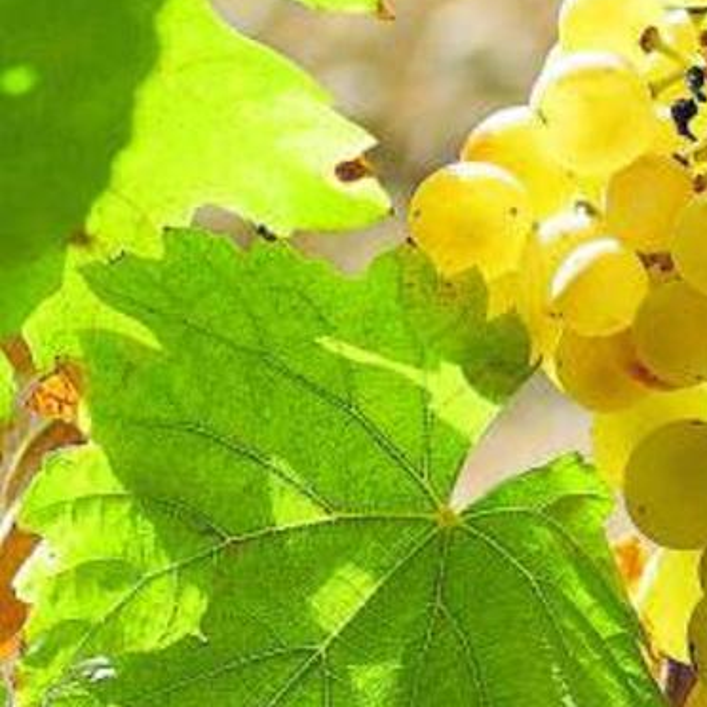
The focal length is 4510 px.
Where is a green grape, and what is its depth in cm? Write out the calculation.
Location: (685, 485)
Edges: (666, 426), (702, 544)
Apparent span = √((702 - 666)² + (544 - 426)²) = 123 px
True span ≈ 1.5 cm
Distance from the camera = focal length · true span / apparent span = 4510 · 1.5 / 123 = 55.0 cm
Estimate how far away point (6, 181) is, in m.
0.525
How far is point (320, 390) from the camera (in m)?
0.552
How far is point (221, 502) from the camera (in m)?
0.547
